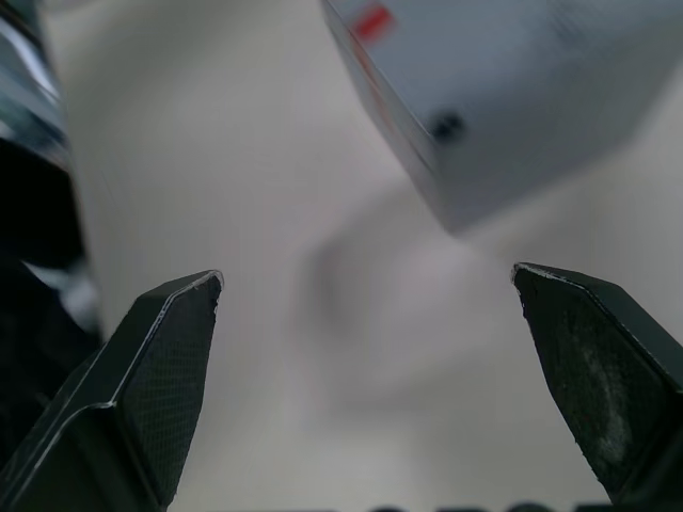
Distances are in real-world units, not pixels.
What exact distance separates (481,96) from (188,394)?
0.283 feet

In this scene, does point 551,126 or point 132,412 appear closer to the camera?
point 132,412

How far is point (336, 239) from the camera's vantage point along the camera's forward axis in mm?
145

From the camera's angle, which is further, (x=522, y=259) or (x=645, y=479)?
(x=522, y=259)

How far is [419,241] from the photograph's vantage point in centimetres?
13.6

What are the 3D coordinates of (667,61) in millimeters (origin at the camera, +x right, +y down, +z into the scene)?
(80, -47, 101)

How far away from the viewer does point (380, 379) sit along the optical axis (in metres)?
0.12

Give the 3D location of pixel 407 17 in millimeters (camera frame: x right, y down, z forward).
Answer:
(17, -60, 106)

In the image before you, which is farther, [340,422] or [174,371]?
[340,422]

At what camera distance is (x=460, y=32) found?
0.10 metres

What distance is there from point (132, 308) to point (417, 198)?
3.81 inches

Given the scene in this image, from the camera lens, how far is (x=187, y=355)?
7.8cm

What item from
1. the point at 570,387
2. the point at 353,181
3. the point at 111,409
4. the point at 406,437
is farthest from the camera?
the point at 353,181

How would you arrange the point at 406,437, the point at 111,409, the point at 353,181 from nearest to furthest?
1. the point at 111,409
2. the point at 406,437
3. the point at 353,181

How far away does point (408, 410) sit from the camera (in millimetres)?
115

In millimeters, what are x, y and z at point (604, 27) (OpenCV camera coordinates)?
(56, -48, 88)

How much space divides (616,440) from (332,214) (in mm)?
105

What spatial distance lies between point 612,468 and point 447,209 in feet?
0.24

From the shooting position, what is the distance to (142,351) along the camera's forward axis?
6.3 centimetres

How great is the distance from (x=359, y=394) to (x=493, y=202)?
71 mm

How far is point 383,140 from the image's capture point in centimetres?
15.2

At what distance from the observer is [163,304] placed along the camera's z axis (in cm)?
7.3

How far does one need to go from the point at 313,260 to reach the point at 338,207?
21 millimetres
